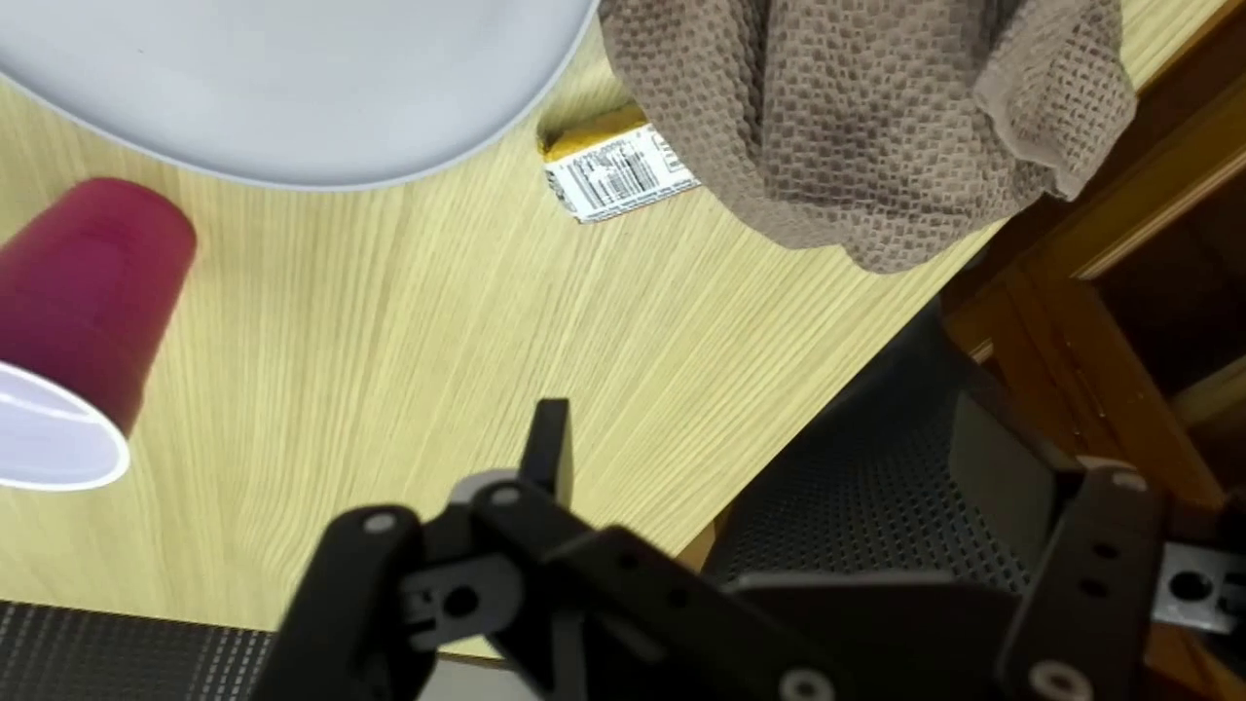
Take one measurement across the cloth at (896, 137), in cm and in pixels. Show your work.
Real size ≈ 15.5 cm
Edge pixels: (663, 137), (1119, 137)
Apparent size = 1119 − 663 = 456 px
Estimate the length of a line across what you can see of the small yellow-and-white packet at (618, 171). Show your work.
Real size ≈ 4.0 cm
Edge pixels: (597, 118), (634, 209)
Apparent size = √((634 − 597)² + (209 − 118)²) = 98 px
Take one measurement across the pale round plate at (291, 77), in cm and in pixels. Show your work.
Real size ≈ 19.6 cm
Edge pixels: (30, 95), (540, 95)
Apparent size = 540 − 30 = 510 px
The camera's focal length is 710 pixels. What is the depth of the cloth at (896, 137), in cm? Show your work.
Distance = focal length × real size ÷ apparent size = 710 × 15.5 ÷ 456 = 24.1 cm
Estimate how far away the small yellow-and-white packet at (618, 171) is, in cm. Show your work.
Distance = focal length × real size ÷ apparent size = 710 × 4.0 ÷ 98 = 29.0 cm
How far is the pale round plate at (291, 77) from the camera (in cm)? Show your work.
Distance = focal length × real size ÷ apparent size = 710 × 19.6 ÷ 510 = 27.3 cm
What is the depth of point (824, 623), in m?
0.09
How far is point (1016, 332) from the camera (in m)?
1.13
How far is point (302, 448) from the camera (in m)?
0.49
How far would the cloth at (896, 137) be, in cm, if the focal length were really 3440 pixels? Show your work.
Distance = focal length × real size ÷ apparent size = 3440 × 15.5 ÷ 456 = 116.9 cm
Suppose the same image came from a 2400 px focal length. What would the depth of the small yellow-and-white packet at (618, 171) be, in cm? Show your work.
Distance = focal length × real size ÷ apparent size = 2400 × 4.0 ÷ 98 = 98.0 cm
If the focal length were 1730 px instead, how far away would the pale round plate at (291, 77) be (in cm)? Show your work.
Distance = focal length × real size ÷ apparent size = 1730 × 19.6 ÷ 510 = 66.5 cm
